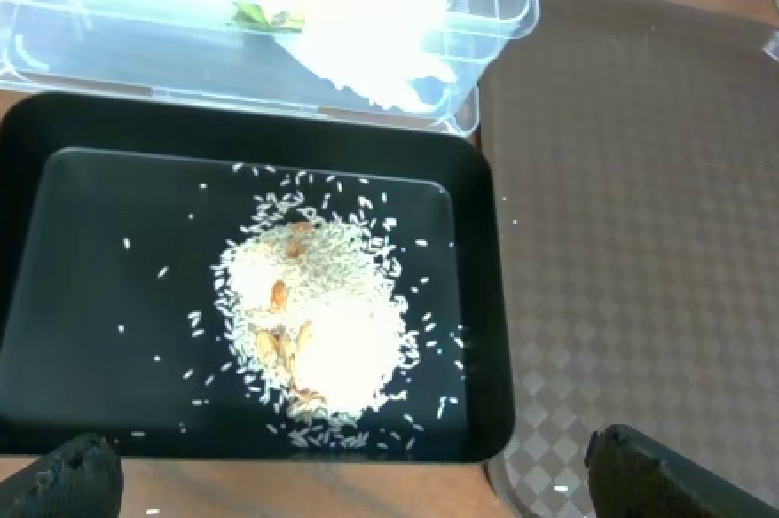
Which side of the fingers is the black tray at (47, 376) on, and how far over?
15.3 centimeters to the left
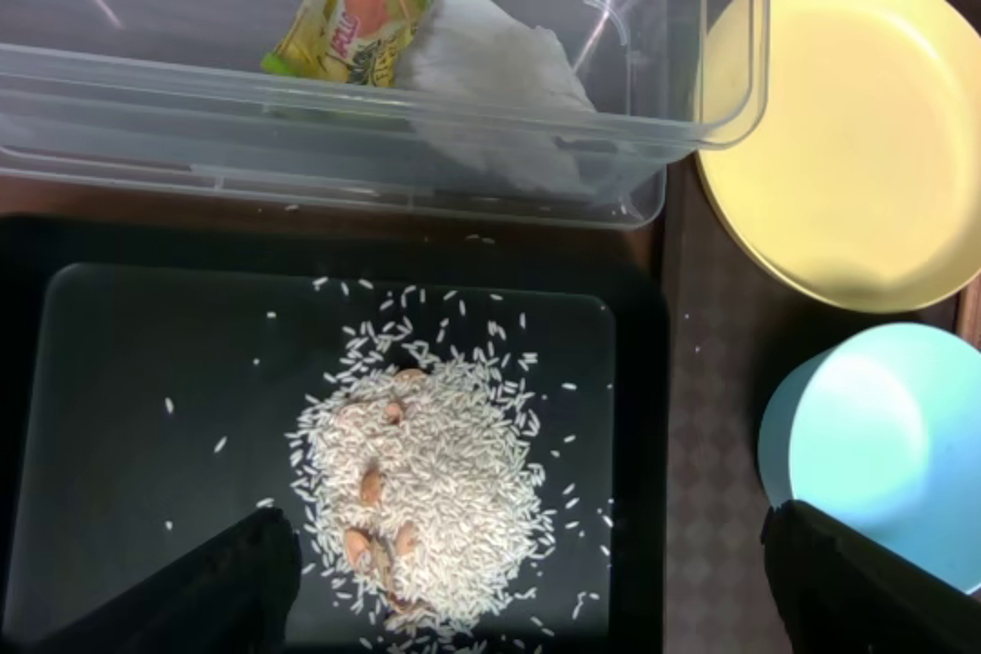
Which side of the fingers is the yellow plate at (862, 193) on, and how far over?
17.9 centimeters to the right
